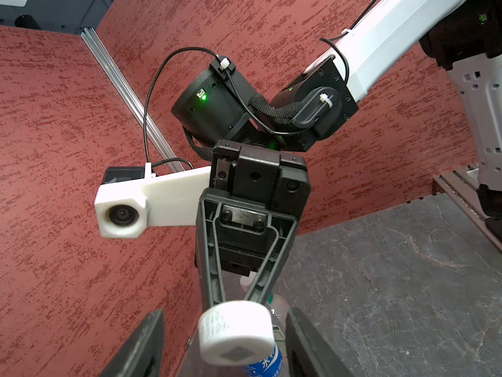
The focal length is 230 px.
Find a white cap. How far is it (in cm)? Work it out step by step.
Pixel: (236, 331)
Edges: (198, 336), (272, 330)
Size in the image = √((272 - 198)² + (336 - 330)²) = 74 px
Actual size ≈ 2.9 cm
Depth = focal length × actual size / size in the image = 230 × 2.9 / 74 = 9.0 cm
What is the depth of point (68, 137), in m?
0.627
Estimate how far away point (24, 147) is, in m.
0.533
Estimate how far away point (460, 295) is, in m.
0.396
